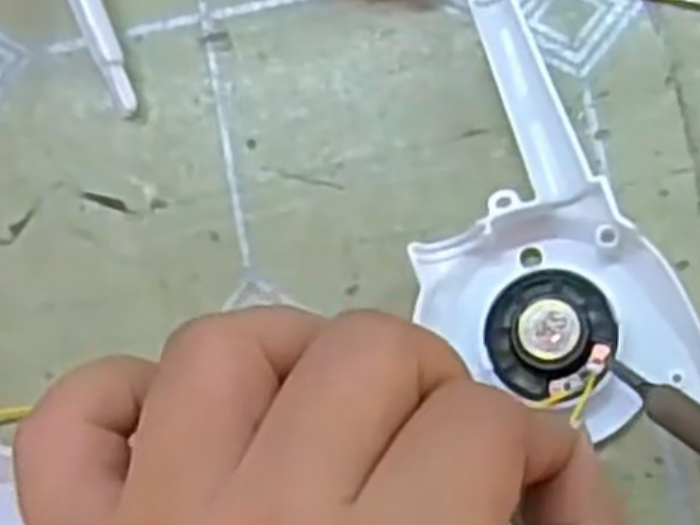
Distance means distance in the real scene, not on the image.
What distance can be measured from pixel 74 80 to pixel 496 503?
15.8 centimetres

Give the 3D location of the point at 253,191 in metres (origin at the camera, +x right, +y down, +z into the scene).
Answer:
(-0.021, -0.016, 0.259)

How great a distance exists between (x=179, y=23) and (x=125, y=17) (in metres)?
0.012

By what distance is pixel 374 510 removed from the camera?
0.165m

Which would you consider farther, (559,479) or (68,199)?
(68,199)

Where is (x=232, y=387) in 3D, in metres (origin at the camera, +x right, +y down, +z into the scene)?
(-0.018, 0.020, 0.181)

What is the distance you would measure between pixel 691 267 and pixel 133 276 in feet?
0.413

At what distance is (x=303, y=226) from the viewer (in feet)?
0.836

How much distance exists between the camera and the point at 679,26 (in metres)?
0.243

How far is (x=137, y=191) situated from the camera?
266mm

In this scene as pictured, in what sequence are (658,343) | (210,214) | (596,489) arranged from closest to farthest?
(596,489) < (658,343) < (210,214)

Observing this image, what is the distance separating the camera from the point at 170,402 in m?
0.182

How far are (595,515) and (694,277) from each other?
64mm

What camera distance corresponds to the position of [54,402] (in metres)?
0.192

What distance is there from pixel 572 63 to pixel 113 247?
0.113 m

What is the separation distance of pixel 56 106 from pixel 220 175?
0.144 ft

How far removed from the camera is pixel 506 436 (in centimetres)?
17.6

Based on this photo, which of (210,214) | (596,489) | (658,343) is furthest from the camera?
(210,214)

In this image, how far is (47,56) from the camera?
10.94 inches

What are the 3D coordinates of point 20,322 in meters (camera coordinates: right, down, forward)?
(-0.072, 0.014, 0.266)

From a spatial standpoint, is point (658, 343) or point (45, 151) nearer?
point (658, 343)

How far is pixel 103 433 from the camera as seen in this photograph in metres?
0.190

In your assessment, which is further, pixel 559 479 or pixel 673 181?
pixel 673 181
